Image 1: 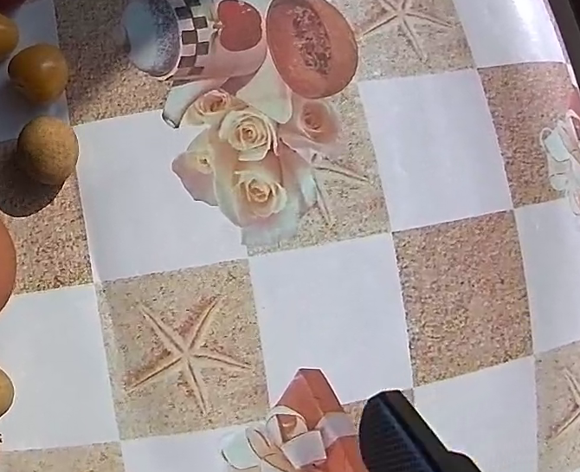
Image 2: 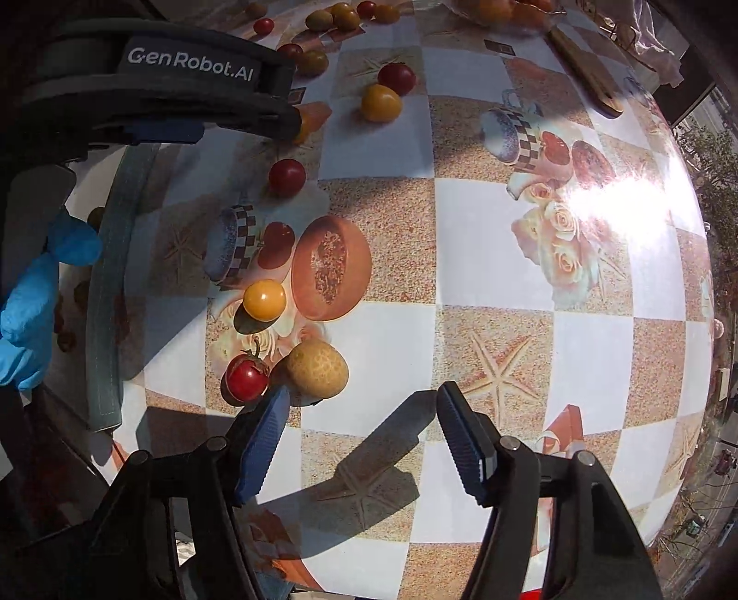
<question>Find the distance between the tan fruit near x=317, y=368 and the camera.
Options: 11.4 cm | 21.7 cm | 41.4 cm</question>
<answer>11.4 cm</answer>
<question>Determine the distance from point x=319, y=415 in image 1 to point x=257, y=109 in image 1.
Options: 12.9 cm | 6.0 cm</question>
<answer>12.9 cm</answer>
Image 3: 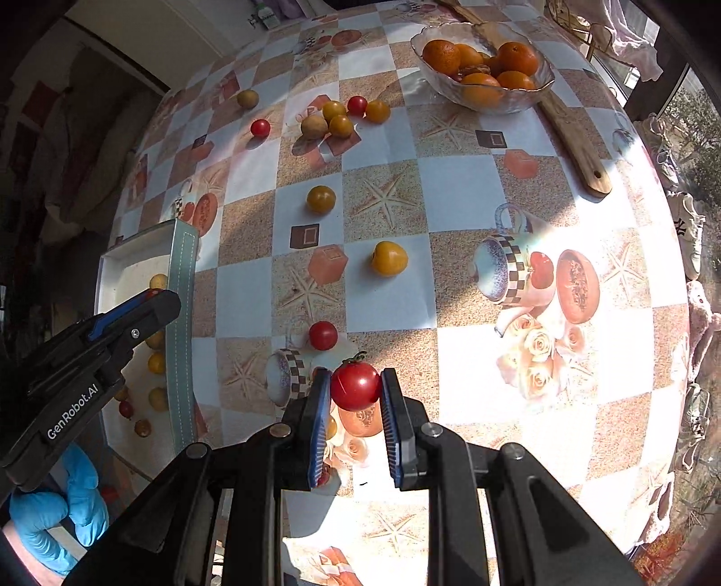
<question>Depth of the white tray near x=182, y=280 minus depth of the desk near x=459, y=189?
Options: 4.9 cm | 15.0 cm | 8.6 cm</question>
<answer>4.9 cm</answer>
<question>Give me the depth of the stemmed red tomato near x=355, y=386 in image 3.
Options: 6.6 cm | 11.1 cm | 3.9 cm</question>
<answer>11.1 cm</answer>
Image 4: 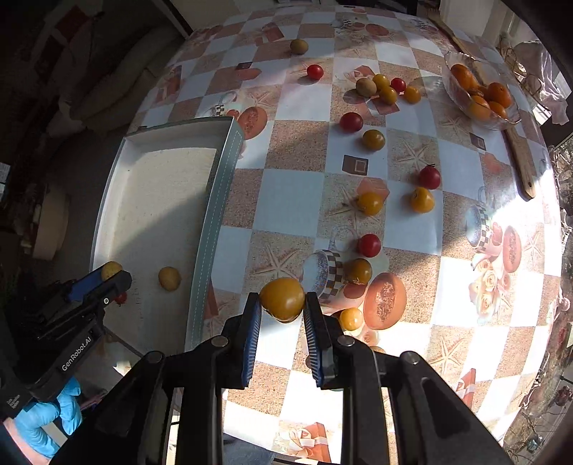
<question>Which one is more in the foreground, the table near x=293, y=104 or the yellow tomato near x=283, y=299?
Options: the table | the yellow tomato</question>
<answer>the yellow tomato</answer>
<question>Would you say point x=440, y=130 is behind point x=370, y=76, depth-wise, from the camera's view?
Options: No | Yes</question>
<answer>No</answer>
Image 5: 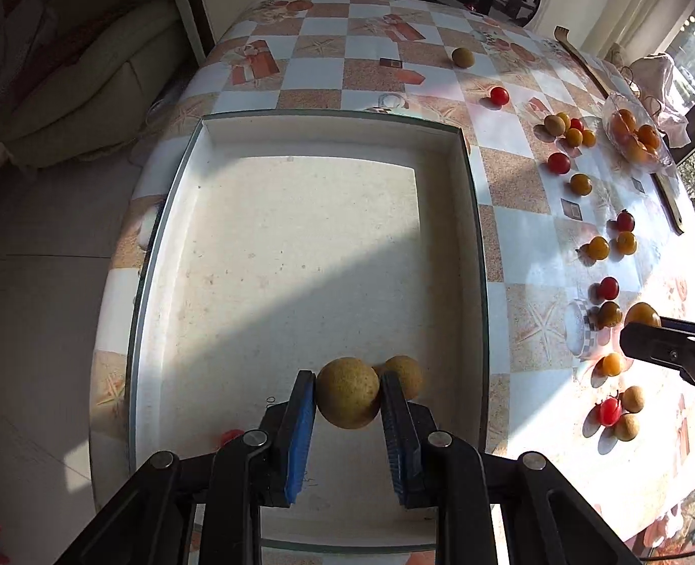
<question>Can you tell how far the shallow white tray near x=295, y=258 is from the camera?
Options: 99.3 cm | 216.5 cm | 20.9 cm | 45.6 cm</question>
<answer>20.9 cm</answer>
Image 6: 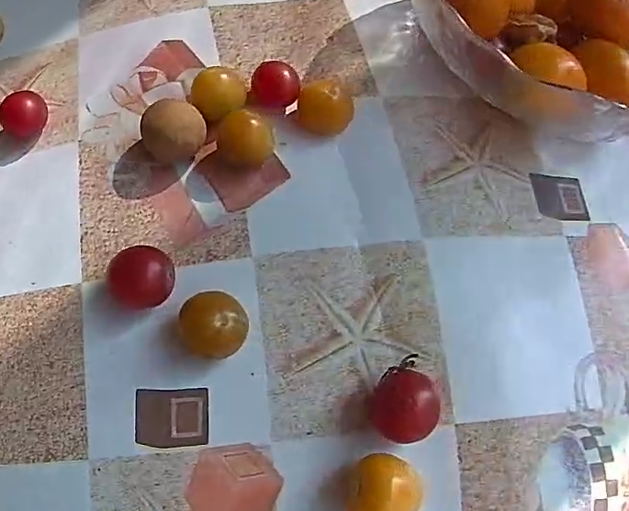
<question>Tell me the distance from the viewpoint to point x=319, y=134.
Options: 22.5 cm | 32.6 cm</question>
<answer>22.5 cm</answer>
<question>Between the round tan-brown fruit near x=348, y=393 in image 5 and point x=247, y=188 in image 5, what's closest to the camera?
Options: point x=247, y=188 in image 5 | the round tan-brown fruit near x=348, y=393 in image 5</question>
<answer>the round tan-brown fruit near x=348, y=393 in image 5</answer>
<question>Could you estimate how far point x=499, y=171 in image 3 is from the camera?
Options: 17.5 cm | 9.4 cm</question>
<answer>17.5 cm</answer>
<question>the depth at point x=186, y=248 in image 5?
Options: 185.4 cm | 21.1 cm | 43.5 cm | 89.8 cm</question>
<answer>21.1 cm</answer>
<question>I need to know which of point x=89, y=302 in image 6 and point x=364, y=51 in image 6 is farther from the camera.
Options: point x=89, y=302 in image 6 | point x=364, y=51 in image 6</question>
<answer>point x=364, y=51 in image 6</answer>
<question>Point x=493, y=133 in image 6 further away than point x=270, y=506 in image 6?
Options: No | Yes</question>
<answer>Yes</answer>
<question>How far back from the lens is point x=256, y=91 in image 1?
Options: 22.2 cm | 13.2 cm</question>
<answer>22.2 cm</answer>
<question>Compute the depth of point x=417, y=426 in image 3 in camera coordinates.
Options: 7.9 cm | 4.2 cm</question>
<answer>7.9 cm</answer>
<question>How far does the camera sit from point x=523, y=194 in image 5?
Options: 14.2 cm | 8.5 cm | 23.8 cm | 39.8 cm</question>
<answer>23.8 cm</answer>
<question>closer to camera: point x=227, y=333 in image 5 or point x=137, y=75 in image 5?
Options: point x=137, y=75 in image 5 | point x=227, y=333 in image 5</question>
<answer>point x=227, y=333 in image 5</answer>
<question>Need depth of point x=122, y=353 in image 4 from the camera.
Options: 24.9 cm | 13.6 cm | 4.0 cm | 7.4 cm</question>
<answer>24.9 cm</answer>
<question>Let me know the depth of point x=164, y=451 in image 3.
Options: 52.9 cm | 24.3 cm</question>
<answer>24.3 cm</answer>
